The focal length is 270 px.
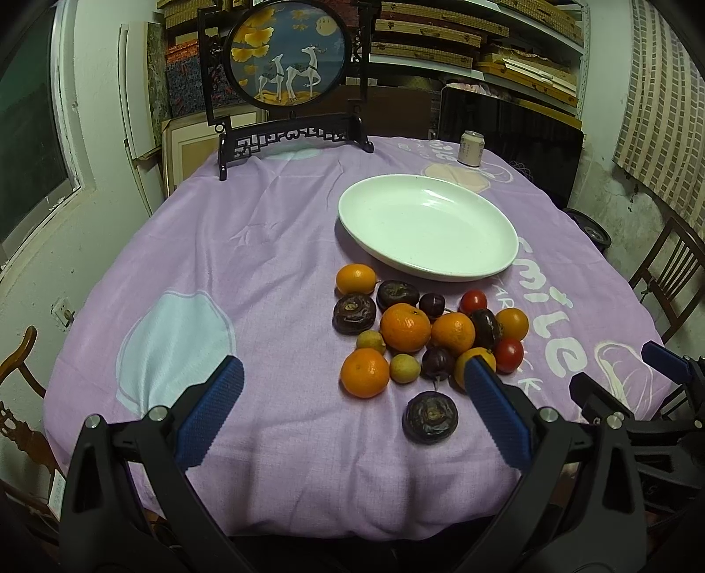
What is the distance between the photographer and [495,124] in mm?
1089

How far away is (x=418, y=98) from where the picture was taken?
1.10 meters

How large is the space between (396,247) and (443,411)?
213 mm

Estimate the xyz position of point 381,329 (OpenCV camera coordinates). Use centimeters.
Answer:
(2.5, 4.2, 22.7)

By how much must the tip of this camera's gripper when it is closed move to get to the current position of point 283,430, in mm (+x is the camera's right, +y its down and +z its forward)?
(-51, 76, 42)

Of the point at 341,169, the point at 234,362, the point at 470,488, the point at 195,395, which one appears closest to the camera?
the point at 195,395

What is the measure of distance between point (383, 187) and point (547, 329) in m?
0.32

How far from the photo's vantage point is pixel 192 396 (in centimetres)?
7.4

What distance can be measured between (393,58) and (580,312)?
4.399ft

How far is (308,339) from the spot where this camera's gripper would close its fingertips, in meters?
0.12

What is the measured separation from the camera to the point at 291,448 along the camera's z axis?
0.16 meters

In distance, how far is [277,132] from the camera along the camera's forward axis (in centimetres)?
57.7

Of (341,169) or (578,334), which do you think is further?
(341,169)

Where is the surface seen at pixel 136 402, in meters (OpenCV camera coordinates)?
(-0.187, 0.107, 0.161)

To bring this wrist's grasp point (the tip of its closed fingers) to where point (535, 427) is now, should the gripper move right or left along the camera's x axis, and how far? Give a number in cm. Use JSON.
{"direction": "right", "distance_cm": 5.6}

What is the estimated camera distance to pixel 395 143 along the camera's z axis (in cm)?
71.6

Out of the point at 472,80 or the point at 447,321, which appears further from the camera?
the point at 472,80

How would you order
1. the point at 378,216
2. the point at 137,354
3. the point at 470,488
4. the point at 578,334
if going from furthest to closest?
the point at 378,216 → the point at 578,334 → the point at 137,354 → the point at 470,488

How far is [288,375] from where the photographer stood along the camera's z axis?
0.691ft

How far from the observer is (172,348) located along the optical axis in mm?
213

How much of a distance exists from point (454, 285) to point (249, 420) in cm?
25.1

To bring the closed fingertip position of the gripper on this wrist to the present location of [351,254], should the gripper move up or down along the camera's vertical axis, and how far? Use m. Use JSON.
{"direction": "up", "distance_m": 0.065}

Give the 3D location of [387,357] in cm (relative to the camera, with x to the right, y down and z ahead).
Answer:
(3.0, 6.7, 22.7)

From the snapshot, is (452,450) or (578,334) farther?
(578,334)

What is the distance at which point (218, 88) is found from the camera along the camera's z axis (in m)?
1.07

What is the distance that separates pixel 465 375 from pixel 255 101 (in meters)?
0.65

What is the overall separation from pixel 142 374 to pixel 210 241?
0.22 meters
